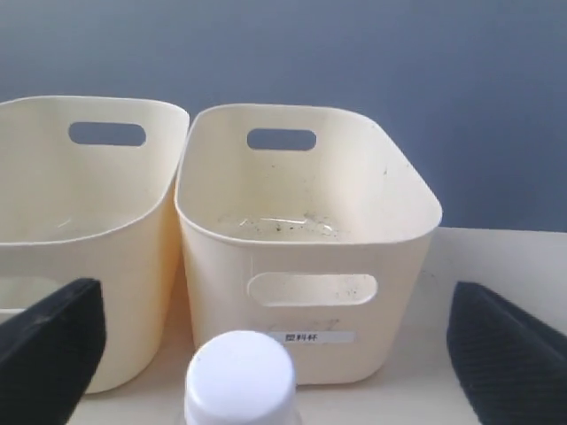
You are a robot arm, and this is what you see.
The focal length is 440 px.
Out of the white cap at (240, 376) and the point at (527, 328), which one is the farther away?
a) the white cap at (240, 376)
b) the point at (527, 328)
a

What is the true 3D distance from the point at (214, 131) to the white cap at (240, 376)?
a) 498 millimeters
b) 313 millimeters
b

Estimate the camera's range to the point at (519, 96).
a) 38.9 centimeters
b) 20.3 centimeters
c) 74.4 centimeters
c

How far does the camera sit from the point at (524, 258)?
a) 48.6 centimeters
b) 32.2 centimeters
a

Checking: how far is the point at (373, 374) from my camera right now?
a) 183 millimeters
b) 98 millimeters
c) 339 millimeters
c

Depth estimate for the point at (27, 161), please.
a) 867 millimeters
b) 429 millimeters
b

